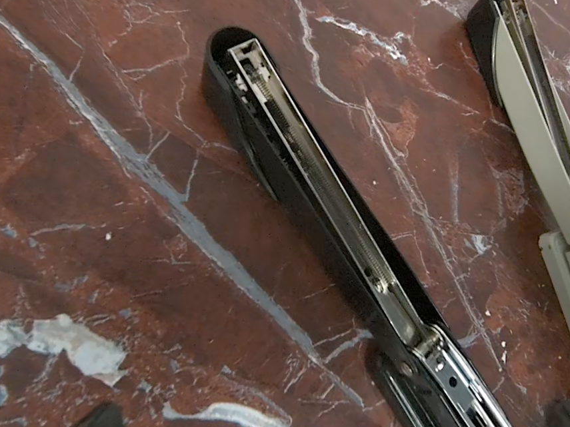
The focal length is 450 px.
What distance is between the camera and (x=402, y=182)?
22.1cm

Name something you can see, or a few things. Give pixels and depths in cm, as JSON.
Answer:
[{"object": "grey stapler", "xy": [555, 162], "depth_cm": 22.6}]

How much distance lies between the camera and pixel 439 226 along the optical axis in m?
0.223

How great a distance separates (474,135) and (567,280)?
88 mm

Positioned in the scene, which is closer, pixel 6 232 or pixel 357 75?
pixel 6 232

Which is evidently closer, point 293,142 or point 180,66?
point 293,142

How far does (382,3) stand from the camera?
0.245 metres

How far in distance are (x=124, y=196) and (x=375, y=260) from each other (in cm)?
10.0

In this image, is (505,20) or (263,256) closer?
(263,256)

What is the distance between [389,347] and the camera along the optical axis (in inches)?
7.08

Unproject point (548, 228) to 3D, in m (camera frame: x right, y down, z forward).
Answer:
(0.153, 0.008, 0.246)

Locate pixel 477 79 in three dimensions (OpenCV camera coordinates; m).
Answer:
(0.117, -0.076, 0.256)

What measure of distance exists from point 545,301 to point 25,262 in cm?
24.0

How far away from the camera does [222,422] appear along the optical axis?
0.173 metres

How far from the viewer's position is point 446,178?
23.1 centimetres

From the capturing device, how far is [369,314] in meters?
0.182

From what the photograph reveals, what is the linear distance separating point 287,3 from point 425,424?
193mm

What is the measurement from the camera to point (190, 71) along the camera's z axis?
0.656 feet
